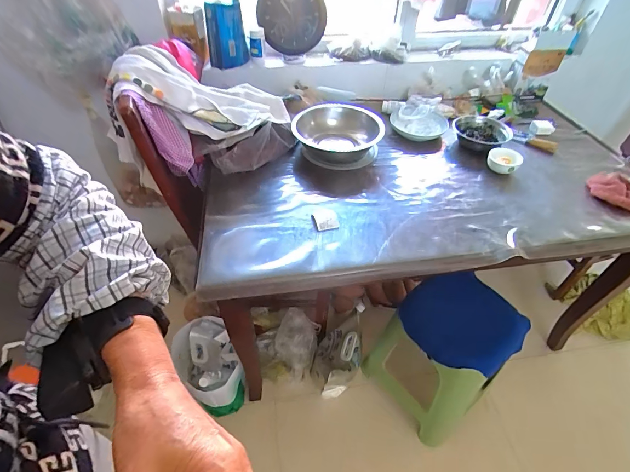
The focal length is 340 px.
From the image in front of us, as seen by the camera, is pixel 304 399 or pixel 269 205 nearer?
pixel 269 205

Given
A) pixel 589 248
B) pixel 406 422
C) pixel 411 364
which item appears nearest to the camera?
pixel 589 248

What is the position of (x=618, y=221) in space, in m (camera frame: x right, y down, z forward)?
(0.820, -0.039, 0.928)

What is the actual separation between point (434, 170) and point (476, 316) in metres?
0.457

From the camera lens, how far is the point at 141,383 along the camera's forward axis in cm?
24.0

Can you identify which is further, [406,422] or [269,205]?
[406,422]

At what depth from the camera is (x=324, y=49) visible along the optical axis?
133.2 centimetres

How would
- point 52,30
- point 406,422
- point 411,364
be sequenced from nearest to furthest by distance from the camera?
point 52,30
point 406,422
point 411,364

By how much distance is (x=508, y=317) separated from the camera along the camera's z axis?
0.998 m

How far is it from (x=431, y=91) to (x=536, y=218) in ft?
2.020

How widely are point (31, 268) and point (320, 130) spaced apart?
974 mm

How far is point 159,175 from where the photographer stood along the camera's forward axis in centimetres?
83.0

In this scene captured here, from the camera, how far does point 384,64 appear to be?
1275 mm

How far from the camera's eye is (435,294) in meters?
1.082

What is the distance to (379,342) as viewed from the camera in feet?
4.403

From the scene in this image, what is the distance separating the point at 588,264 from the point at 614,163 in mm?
523

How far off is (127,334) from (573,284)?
187.0 cm

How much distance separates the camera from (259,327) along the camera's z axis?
4.800 ft

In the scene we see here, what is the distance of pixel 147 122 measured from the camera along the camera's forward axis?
80.7 centimetres

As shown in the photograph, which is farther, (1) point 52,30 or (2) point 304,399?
(2) point 304,399

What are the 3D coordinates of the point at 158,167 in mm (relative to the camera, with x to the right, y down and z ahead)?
(-376, -165, 821)

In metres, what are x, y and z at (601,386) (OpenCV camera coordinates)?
(1.267, 0.666, 1.519)

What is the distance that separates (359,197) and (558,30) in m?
1.193
